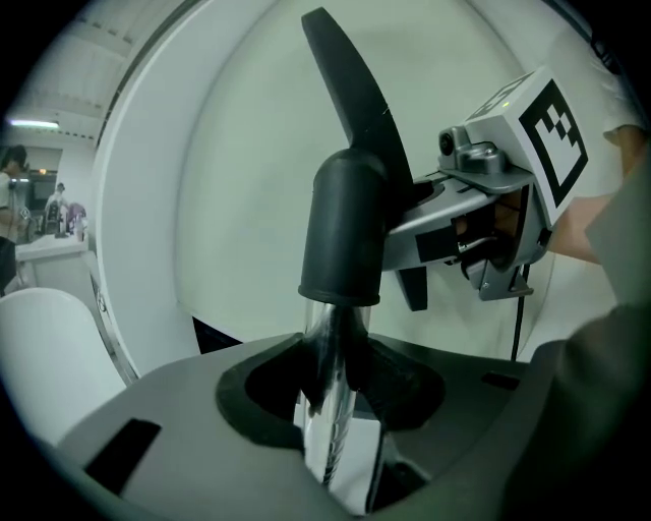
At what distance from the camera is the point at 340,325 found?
0.070 m

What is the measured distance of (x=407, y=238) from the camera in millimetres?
78

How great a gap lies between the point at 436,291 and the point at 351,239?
17.2 cm

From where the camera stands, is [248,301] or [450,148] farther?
[248,301]

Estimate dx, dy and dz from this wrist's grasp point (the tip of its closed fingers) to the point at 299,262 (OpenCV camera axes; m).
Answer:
(-0.044, -0.049, 0.092)

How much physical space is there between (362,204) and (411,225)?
0.103 ft

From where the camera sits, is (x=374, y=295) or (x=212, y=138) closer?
(x=374, y=295)

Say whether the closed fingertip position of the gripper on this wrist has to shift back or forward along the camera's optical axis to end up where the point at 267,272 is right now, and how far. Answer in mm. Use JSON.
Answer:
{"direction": "forward", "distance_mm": 106}

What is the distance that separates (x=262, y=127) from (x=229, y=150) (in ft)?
0.235

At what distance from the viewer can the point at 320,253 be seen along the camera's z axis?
67 mm

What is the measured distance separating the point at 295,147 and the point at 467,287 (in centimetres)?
29.8

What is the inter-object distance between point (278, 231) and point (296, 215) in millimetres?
35

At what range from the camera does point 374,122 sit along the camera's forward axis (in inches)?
2.62

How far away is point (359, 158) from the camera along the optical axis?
0.212 ft

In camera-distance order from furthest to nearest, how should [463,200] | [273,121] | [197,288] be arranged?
[197,288] → [273,121] → [463,200]

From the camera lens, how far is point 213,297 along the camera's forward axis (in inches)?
9.96

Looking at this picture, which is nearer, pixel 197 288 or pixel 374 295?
pixel 374 295

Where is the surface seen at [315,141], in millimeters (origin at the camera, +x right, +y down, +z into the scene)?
(-14, -157, 177)

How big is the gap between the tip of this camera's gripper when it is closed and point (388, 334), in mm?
116

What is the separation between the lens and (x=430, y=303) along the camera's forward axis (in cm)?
17.0

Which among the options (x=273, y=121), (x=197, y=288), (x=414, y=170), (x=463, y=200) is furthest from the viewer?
(x=197, y=288)

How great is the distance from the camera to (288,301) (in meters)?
0.212

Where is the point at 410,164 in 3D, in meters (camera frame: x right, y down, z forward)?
(0.102, -0.116, 0.157)

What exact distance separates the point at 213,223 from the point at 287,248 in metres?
0.155

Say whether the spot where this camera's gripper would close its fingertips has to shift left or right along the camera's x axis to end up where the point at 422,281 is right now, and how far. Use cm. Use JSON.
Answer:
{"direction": "right", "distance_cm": 7.4}

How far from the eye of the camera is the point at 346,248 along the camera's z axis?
0.064m

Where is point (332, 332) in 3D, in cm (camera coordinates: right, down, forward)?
(0.3, 3.6, 7.0)
